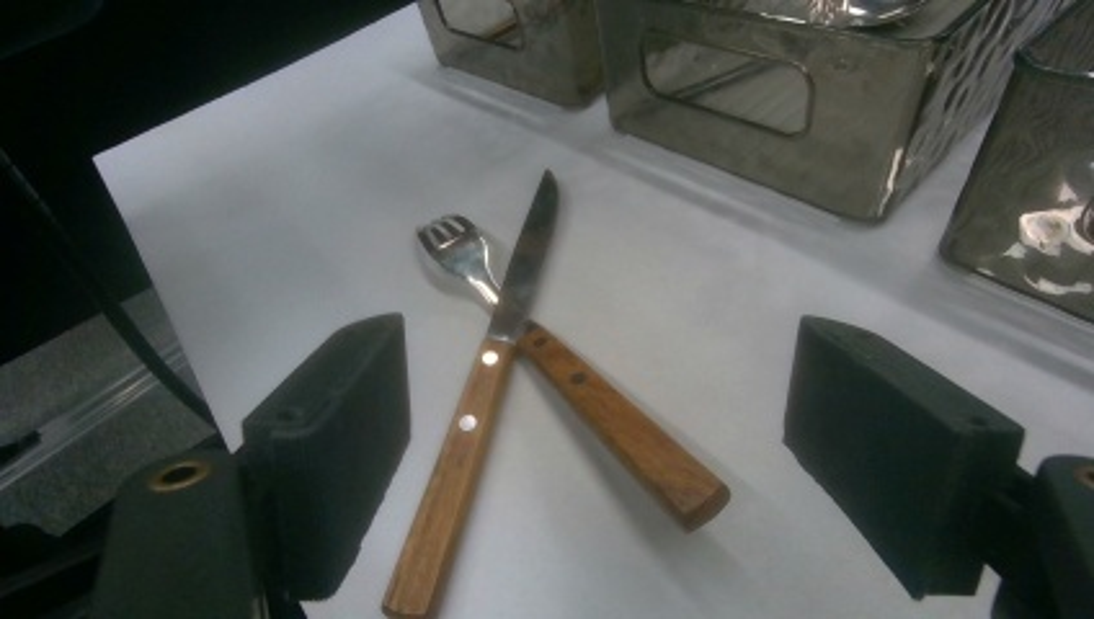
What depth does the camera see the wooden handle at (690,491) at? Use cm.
14.4

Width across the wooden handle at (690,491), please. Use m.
0.015

